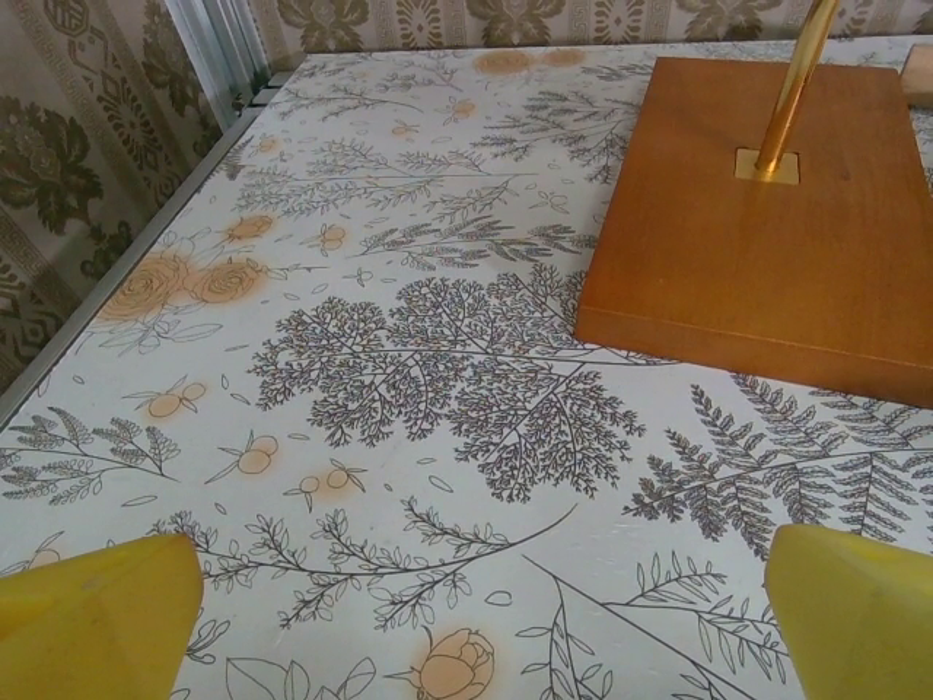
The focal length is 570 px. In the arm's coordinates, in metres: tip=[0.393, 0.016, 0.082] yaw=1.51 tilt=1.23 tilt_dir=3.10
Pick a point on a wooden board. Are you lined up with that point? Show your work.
Wooden board: at (795, 283)
Going straight down, the gripper lands at: (502, 672)
Gap right in the picture ≈ 0.107 m
Gap up in the picture ≈ 0.111 m
Picture right, in the arm's axes = (cos(yaw), sin(yaw)) = (cos(1.51), sin(1.51)) = (0.061, 0.998)
Picture up, in the arm's axes = (-sin(yaw), cos(yaw)) = (-0.998, 0.061)
Move = gap right · picture right + gap up · picture up = 0.107 · (0.061, 0.998) + 0.111 · (-0.998, 0.061) = (-0.104, 0.114) m
Target = tip + move = (0.393, 0.016) + (-0.104, 0.114) = (0.289, 0.130) m
Distance to move = √((-0.104)² + 0.114²) = 0.154 m
Lined up (within 0.02 m)? 0.154 ≥ 0.02, so no
